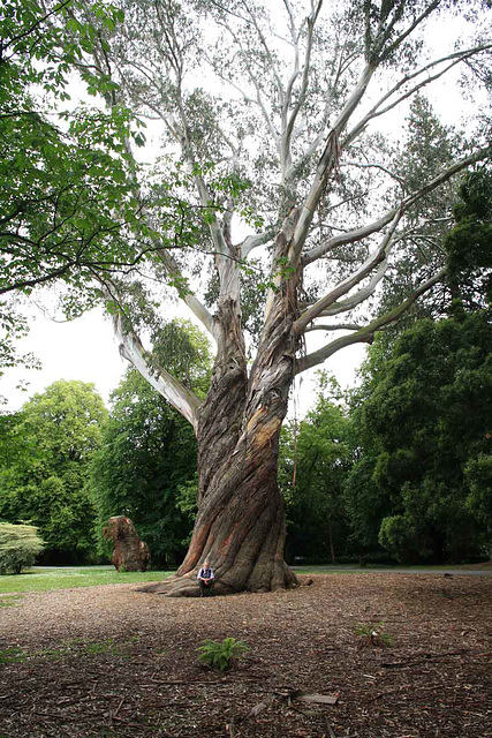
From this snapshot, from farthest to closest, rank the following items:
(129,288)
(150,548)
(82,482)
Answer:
(82,482) → (150,548) → (129,288)

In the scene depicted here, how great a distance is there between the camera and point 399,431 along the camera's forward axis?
12.2 m

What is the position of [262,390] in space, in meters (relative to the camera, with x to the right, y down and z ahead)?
(0.35, 0.46, 11.29)

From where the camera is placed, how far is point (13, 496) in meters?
31.1

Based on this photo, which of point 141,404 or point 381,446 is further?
point 141,404

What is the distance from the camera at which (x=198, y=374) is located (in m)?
25.3

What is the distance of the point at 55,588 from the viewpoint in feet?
40.6

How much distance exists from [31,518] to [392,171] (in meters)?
27.6

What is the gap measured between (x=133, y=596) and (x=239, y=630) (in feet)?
13.7

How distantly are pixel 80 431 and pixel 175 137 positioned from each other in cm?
2323

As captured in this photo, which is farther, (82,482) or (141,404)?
(82,482)

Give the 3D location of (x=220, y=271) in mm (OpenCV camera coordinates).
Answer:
(-675, -2592, 13859)

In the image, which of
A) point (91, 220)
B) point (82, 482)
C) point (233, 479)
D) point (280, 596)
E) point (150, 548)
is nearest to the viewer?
point (91, 220)

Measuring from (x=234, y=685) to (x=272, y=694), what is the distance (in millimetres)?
342

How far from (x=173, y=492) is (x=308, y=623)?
56.8 ft

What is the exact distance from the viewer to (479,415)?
29.6 ft

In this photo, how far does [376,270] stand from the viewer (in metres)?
15.9

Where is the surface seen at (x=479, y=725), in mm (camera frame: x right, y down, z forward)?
(1332, 2031, 2965)

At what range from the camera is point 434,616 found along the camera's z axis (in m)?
6.58

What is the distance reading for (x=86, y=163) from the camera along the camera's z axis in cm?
464

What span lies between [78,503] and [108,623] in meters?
27.0

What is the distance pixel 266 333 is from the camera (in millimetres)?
12055

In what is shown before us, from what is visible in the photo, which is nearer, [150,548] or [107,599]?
[107,599]
